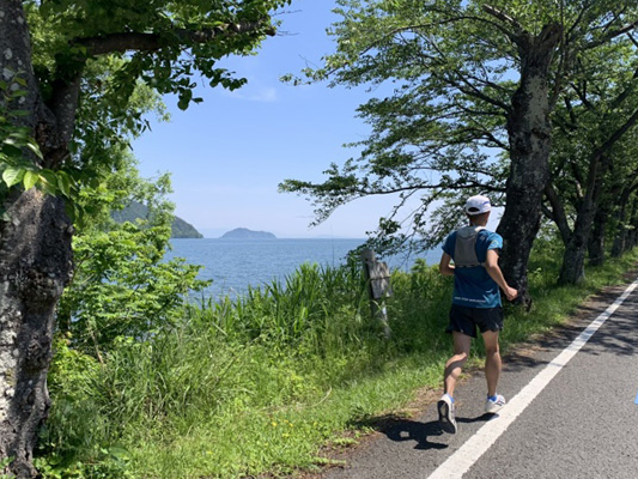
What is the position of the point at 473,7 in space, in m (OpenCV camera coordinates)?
(2.94, -4.40, 9.18)

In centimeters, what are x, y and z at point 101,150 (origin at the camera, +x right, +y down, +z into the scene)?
(-226, -93, 510)

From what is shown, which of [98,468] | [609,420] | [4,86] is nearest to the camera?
[4,86]

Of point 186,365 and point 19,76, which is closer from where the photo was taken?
point 19,76

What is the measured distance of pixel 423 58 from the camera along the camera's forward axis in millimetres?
10891

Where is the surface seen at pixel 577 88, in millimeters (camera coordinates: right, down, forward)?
(8352, -4888, 15538)

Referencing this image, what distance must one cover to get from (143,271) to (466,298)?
13.7 feet

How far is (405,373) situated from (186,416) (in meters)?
2.54

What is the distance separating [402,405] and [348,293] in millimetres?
3414

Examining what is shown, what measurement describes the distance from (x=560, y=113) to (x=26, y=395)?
16.1 metres

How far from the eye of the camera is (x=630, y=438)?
4.01m

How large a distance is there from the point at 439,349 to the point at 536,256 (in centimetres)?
1801

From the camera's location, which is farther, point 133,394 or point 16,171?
point 133,394

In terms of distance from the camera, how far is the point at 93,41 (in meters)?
3.99

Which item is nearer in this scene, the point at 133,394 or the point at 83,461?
the point at 83,461

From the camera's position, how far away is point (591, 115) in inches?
540

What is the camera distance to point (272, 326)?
6953 mm

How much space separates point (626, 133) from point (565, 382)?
1231 cm

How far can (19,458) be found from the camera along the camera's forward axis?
329 cm

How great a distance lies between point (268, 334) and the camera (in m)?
6.91

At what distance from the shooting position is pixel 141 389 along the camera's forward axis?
4512 mm

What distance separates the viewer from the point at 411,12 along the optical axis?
8.64 m

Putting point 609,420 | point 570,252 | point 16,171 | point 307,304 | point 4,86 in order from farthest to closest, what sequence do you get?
point 570,252, point 307,304, point 609,420, point 4,86, point 16,171
